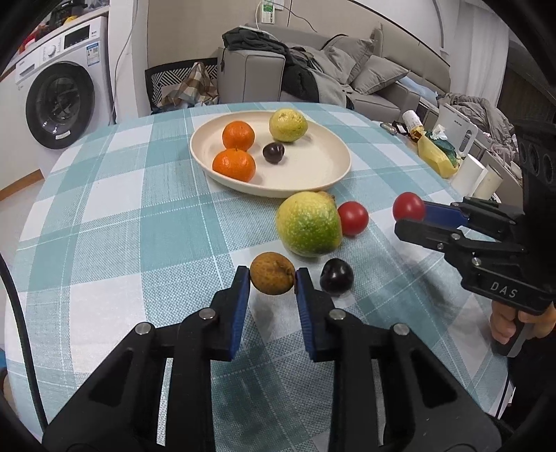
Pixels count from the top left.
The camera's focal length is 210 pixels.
Input: If someone assumed the dark plum was exactly as large as the yellow-green fruit seen at (288,125), would they underestimate or overestimate the size of the dark plum?
Output: overestimate
Input: In a smallest-to-largest lineup, would putting the yellow-green fruit seen at (288,125) before the dark plum be a mistake?
Output: yes
